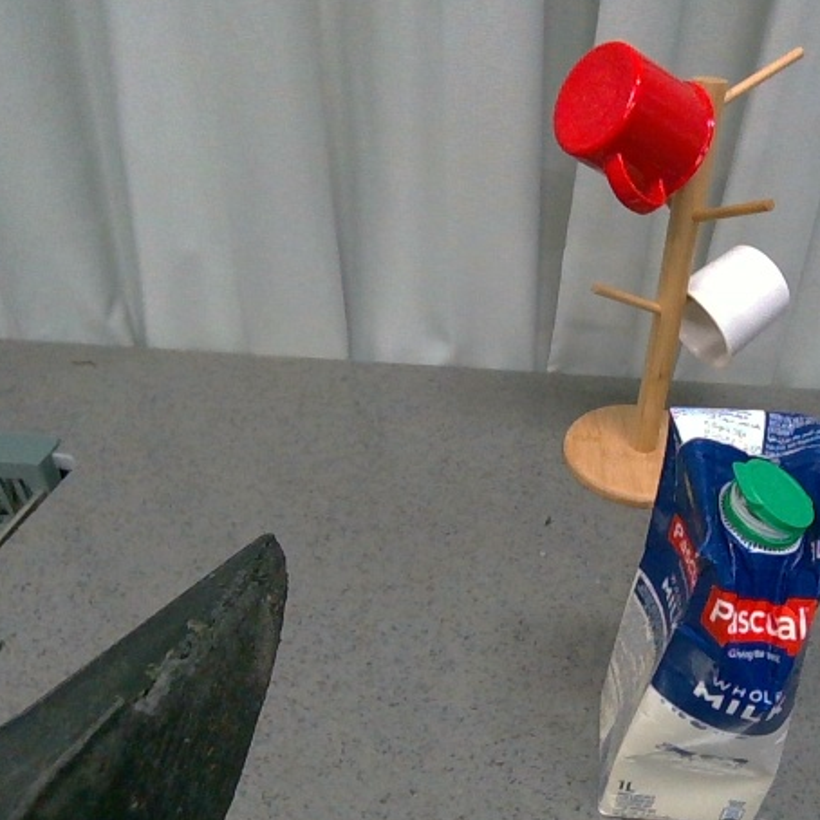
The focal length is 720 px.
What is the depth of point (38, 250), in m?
0.659
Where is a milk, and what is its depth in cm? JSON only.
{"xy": [712, 620], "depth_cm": 25.1}
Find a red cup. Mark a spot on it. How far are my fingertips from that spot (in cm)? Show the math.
Where the fingertips would meet: pixel (586, 563), depth ≈ 10.2 cm
Red cup: pixel (633, 98), depth ≈ 38.2 cm
Forward = object depth − fingertip depth = 38.2 − 10.2 = 28.0 cm
Right of the fingertips ≈ 5.3 cm
Down from the fingertips ≈ -19.6 cm
Straight-line distance = √(forward² + right² + down²) = √(28.0² + 5.3² + (-19.6)²) = 34.6 cm
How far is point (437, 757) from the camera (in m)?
0.368
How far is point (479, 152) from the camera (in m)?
0.593
